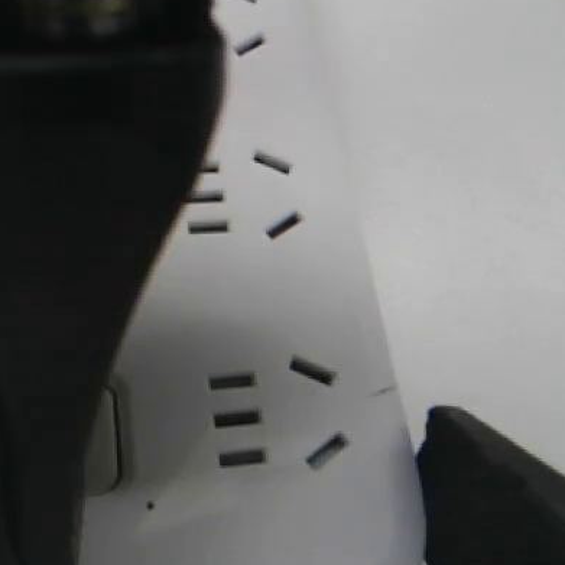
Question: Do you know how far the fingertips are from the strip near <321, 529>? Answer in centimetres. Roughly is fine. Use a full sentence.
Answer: From the fingertips, the distance to the strip near <321, 529> comes to 2 centimetres.

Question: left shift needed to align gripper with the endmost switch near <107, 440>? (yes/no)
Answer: Yes

